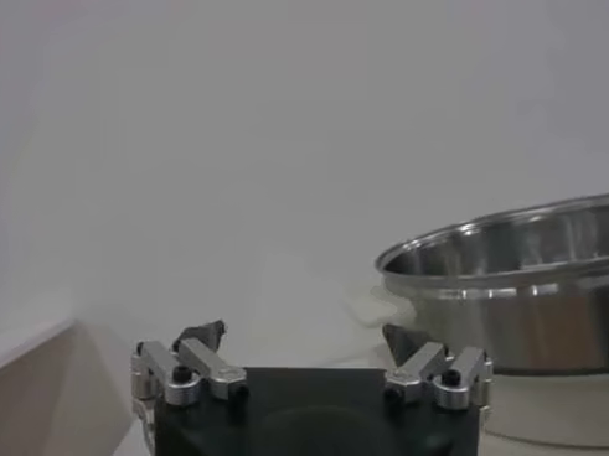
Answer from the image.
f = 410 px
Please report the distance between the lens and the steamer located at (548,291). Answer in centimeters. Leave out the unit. 26.7
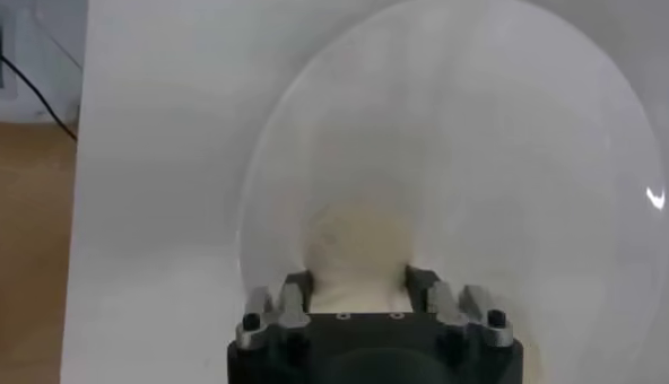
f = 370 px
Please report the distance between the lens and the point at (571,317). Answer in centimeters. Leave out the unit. 28.3
